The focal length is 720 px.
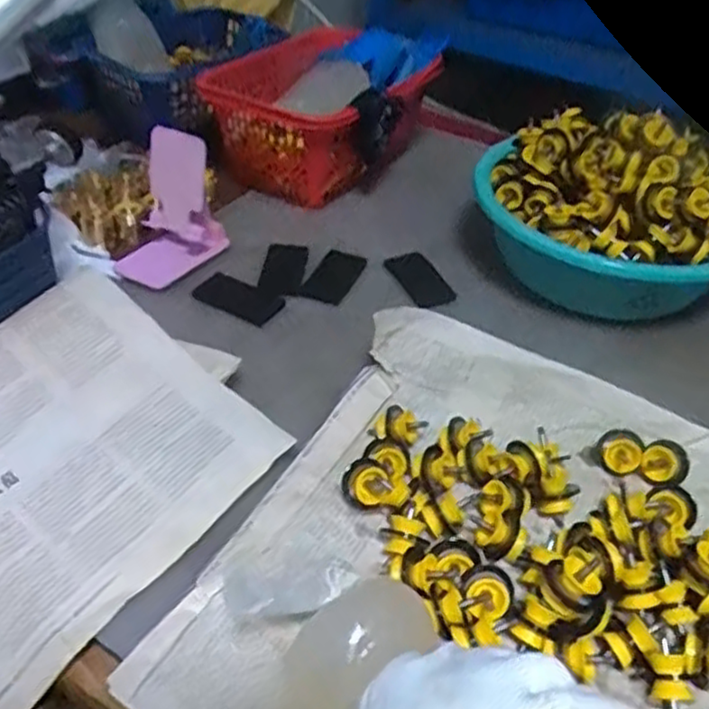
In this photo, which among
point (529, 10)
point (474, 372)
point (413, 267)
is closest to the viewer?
point (474, 372)

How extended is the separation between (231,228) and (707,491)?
508 millimetres

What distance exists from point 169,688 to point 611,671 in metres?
0.253

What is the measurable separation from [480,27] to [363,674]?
4.466 feet

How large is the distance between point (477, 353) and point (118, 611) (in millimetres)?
326

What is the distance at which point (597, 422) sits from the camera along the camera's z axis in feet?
1.843

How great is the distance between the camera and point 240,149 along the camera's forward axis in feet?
2.634

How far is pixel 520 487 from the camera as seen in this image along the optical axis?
485mm

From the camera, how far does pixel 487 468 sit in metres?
0.504

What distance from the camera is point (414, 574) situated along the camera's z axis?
434mm

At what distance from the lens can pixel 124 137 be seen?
2.864 ft

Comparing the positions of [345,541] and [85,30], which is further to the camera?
[85,30]

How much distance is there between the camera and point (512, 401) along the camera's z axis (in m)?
0.575

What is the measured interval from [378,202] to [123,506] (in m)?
0.502

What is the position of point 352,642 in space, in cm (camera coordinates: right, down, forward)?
(-0.1, 14.8, 36.9)

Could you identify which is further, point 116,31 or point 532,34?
point 532,34

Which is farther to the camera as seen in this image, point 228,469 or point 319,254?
point 319,254

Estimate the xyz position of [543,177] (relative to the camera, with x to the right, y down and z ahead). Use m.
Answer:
(0.177, -0.166, 0.670)

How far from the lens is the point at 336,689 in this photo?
36.7cm

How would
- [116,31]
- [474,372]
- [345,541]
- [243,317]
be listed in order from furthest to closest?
[116,31] > [243,317] > [474,372] > [345,541]

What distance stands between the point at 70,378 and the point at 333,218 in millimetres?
355

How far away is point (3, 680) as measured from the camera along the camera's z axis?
414mm

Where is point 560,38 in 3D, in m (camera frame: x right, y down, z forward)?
(0.432, -0.663, 1.502)
